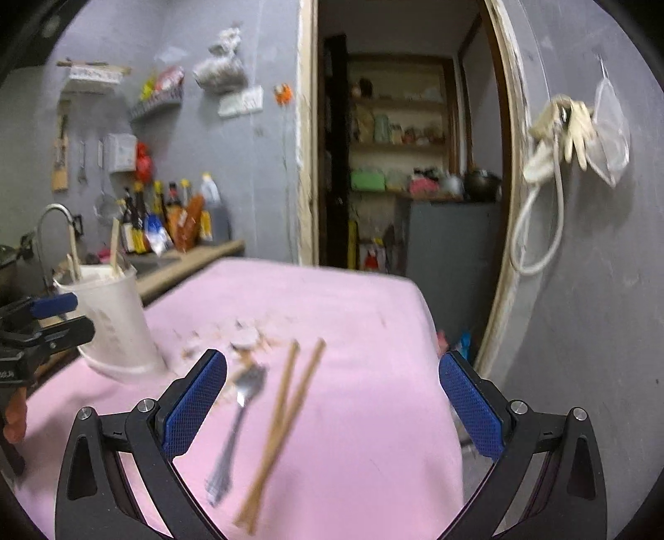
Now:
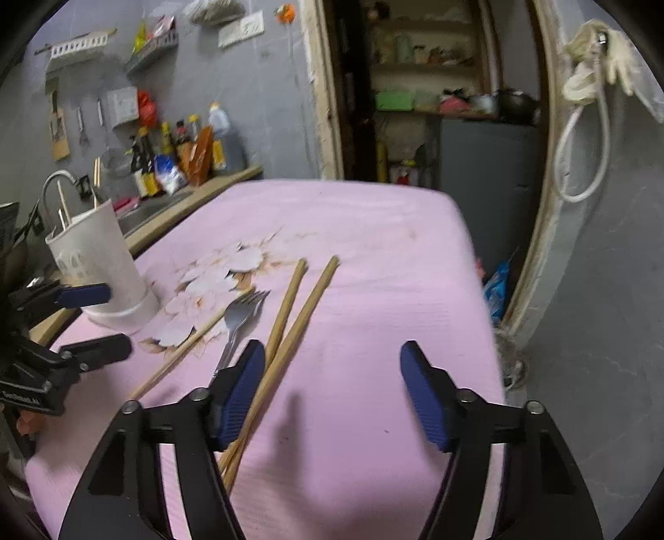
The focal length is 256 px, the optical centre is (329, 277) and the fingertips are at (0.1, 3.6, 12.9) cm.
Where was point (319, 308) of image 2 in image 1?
[313, 383]
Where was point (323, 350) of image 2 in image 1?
[318, 418]
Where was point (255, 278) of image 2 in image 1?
[255, 355]
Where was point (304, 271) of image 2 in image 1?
[296, 351]
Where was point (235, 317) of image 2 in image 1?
[243, 386]
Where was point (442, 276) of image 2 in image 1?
[409, 361]
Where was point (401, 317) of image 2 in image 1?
[378, 395]
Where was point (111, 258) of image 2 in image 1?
[130, 322]
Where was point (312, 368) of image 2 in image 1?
[311, 431]
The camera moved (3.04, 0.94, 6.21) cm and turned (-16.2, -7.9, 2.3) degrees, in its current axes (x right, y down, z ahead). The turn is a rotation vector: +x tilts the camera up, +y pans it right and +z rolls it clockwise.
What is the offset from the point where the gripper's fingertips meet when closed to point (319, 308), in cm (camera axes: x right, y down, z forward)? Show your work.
In image 1: (313, 383)
Lens distortion: small
Corrected for the turn = (313, 383) rotated by (16.2, 7.9, -2.3) degrees = (351, 305)
Parallax in x = 351 - 319 = 32 px
Pixels from centre = 351 - 329 = 22 px
Depth = (focal length · move right - pixels from centre · move ahead) / parallax = (256 · 3.04 - 22 · 6.21) / 32 = (778.24 - 136.62) / 32 = 641.62 / 32 = 20.1 cm
Right of the camera = (x - centre x) · depth / focal length = (319 - 329) · 20.1 / 256 = -0.8 cm
Down from the camera = (y - centre y) · depth / focal length = (308 - 277) · 20.1 / 256 = 2.4 cm
From the fingertips = (right, down, depth) - fingertips = (-0.8, 2.4, 20.1) - (0.1, 3.6, 12.9) = (-0.9, -1.2, 7.2) cm
Between the fingers? no
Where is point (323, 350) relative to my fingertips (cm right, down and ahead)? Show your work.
In image 1: (318, 418)
Lens distortion: large, but it mostly cancels out here
Corrected for the turn = (318, 418) rotated by (16.2, 7.9, -2.3) degrees = (357, 334)
Parallax in x = 357 - 323 = 34 px
Pixels from centre = 357 - 329 = 28 px
Depth = (focal length · move right - pixels from centre · move ahead) / parallax = (256 · 3.04 - 28 · 6.21) / 34 = (778.24 - 173.88) / 34 = 604.36 / 34 = 17.8 cm
Right of the camera = (x - centre x) · depth / focal length = (323 - 329) · 17.8 / 256 = -0.4 cm
Down from the camera = (y - centre y) · depth / focal length = (350 - 277) · 17.8 / 256 = 5.1 cm
From the fingertips = (right, down, depth) - fingertips = (-0.4, 5.1, 17.8) - (0.1, 3.6, 12.9) = (-0.5, 1.5, 4.9) cm
Between the fingers? no
